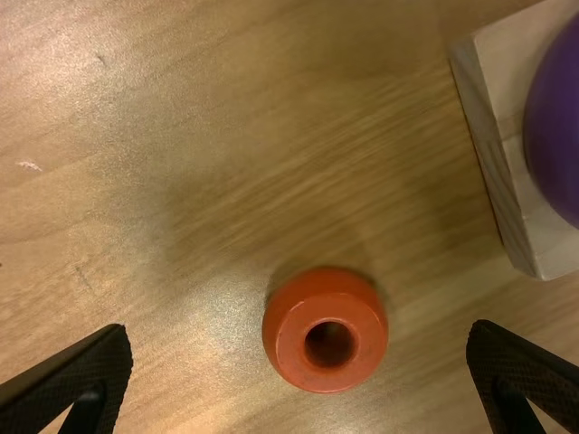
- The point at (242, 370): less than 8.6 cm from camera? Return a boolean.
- false
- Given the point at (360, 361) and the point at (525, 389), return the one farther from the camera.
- the point at (360, 361)
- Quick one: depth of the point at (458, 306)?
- 13.8 cm
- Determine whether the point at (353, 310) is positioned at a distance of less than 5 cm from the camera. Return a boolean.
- false
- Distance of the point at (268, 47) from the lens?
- 11.4 cm
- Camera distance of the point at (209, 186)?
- 12.2 cm
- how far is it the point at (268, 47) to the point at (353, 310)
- 8.9 cm
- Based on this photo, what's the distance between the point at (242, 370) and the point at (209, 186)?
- 7.2 cm
